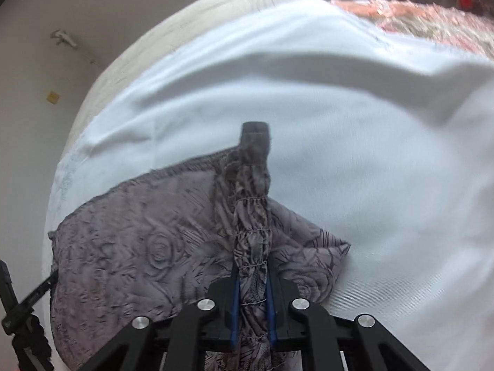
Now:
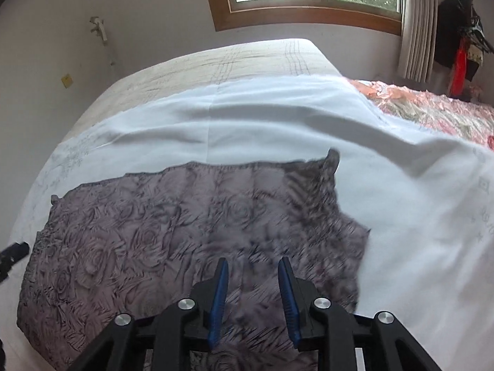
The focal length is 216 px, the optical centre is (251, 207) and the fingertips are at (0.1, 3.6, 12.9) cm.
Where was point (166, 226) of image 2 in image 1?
[106, 271]
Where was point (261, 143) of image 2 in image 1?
[207, 121]
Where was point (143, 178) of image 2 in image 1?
[94, 208]
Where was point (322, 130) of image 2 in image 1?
[287, 78]
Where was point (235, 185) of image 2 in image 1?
[156, 210]
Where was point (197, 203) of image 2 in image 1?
[125, 241]
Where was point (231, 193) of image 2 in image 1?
[150, 225]
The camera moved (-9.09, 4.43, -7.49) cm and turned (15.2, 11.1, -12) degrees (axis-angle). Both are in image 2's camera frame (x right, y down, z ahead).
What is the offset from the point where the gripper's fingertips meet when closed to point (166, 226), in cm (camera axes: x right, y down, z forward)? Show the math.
In image 1: (106, 271)
Lens distortion: too large to triangulate
Depth ≈ 18.5 cm
Right of the camera ≈ -7.8 cm
Down from the camera ≈ 1.7 cm
From the fingertips = (right, down, depth) - fingertips = (-7.8, 1.7, 18.5) - (0.1, 3.6, 12.9) = (-7.9, -1.9, 5.6) cm
Between the fingers? no
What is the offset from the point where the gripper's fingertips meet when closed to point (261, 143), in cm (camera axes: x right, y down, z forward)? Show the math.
In image 1: (207, 121)
Lens distortion: small
With the camera's turn undone = (207, 121) rotated by (-15.2, -11.1, 12) degrees = (179, 168)
Shift in x = 179 - 261 = -82 px
Pixels from centre = 179 - 251 = -72 px
Depth = (focal length × move right - pixels from centre × move ahead) / shift = (216 × (-9.09) - (-72) × (-7.49)) / (-82) = (-1963.44 - 539.28) / (-82) = -2502.72 / (-82) = 30.5 cm
Right of the camera ≈ 1.5 cm
Down from the camera ≈ -9.3 cm
From the fingertips = (right, down, depth) - fingertips = (1.5, -9.3, 30.5) - (0.1, 3.6, 12.9) = (1.4, -12.9, 17.6) cm
Between the fingers? no
